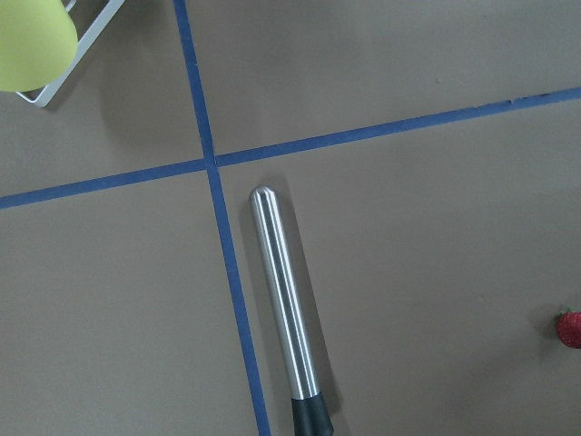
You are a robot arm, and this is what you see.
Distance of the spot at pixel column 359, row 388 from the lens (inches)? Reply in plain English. The estimated depth of the spot at pixel column 359, row 388 from the camera is 14.1 in.
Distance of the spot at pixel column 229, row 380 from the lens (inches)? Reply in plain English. The estimated depth of the spot at pixel column 229, row 380 from the camera is 13.9 in.
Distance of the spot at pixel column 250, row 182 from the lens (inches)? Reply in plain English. The estimated depth of the spot at pixel column 250, row 182 from the camera is 14.1 in.
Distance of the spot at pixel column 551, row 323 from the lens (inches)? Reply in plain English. The estimated depth of the spot at pixel column 551, row 323 from the camera is 14.4 in.
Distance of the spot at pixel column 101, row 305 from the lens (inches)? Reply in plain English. The estimated depth of the spot at pixel column 101, row 305 from the camera is 13.8 in.
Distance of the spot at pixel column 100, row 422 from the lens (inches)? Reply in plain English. The estimated depth of the spot at pixel column 100, row 422 from the camera is 13.7 in.
